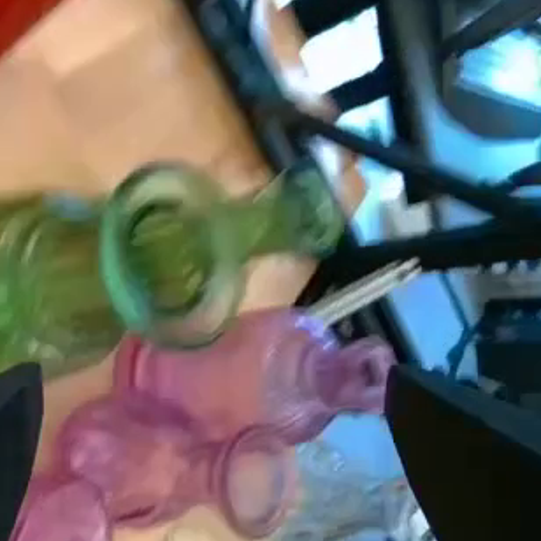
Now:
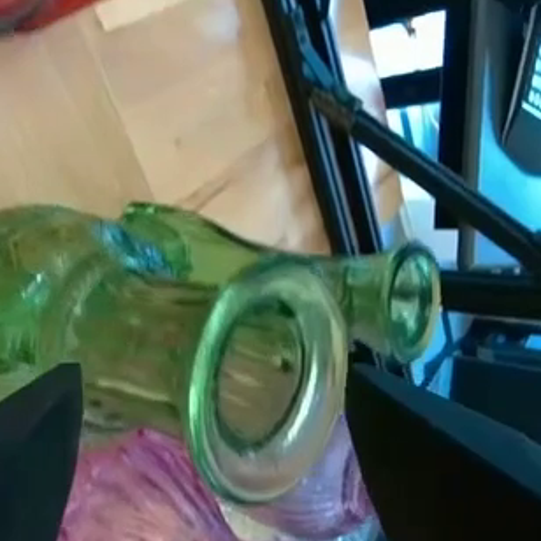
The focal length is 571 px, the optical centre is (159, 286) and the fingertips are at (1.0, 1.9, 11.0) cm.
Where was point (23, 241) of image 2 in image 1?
out of view
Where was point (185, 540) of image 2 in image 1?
[164, 453]
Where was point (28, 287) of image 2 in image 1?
out of view
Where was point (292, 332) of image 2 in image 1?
[182, 223]
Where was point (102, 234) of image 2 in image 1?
[49, 200]
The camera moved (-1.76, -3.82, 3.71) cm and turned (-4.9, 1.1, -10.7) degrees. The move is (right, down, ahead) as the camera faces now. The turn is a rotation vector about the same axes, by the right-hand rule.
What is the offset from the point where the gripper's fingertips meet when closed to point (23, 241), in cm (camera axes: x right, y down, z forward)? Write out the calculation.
Same point in image 1: out of view, so can't triangulate
Depth by eye ~ 15.0 cm
Right of the camera = (x - centre x) * depth / focal length = (23 - 159) * 15.0 / 571 = -3.6 cm
Down from the camera = (y - centre y) * depth / focal length = (241 - 286) * 15.0 / 571 = -1.2 cm
Offset = (right, down, depth) - fingertips = (-3.6, -1.2, 15.0) - (1.0, 1.9, 11.0) = (-4.6, -3.1, 4.0) cm
Is that point where the fingertips would close? no
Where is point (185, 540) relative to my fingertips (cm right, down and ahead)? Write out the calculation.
Same point in image 1: (164, 453)
Lens distortion: small
With the camera's turn undone = (164, 453) rotated by (4.9, -1.1, 10.7) degrees = (127, 399)
Parallax in y = 399 - 540 = -141 px
Pixels from centre = 399 - 286 = 113 px
Depth = (focal length * move down - pixels from centre * move ahead) / parallax = (571 * (-3.82) - 113 * 3.71) / (-141) = (-2181.22 - 419.23) / (-141) = -2600.45 / (-141) = 18.4 cm
Right of the camera = (x - centre x) * depth / focal length = (185 - 159) * 18.4 / 571 = 0.8 cm
Down from the camera = (y - centre y) * depth / focal length = (540 - 286) * 18.4 / 571 = 8.2 cm
Offset = (right, down, depth) - fingertips = (0.8, 8.2, 18.4) - (1.0, 1.9, 11.0) = (-0.2, 6.3, 7.4) cm
Is that point where the fingertips would close? no
